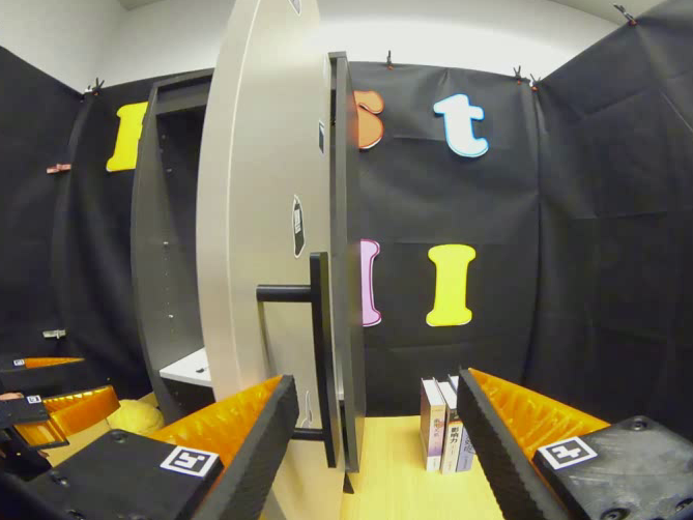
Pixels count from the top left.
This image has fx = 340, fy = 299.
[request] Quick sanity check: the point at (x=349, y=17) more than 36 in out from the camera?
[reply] Yes
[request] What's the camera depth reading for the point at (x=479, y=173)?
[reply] Roughly 42.2 in
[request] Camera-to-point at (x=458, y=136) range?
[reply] Roughly 41.6 in
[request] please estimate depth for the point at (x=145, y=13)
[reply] Roughly 46.9 in
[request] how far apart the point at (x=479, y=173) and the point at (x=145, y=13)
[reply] Roughly 85.3 in
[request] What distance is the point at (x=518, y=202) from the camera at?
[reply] Roughly 41.5 in
